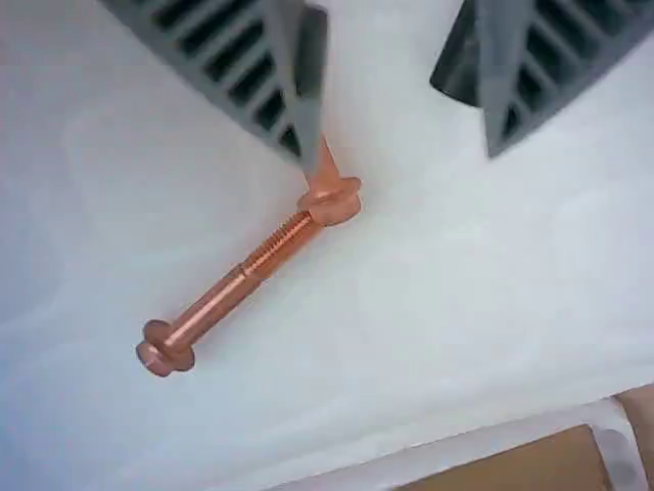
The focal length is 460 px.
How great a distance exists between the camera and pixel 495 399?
0.26m

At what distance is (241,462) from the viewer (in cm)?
23.9

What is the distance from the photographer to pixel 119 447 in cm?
23.9

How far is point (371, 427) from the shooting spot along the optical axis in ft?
0.82

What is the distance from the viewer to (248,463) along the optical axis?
239 millimetres
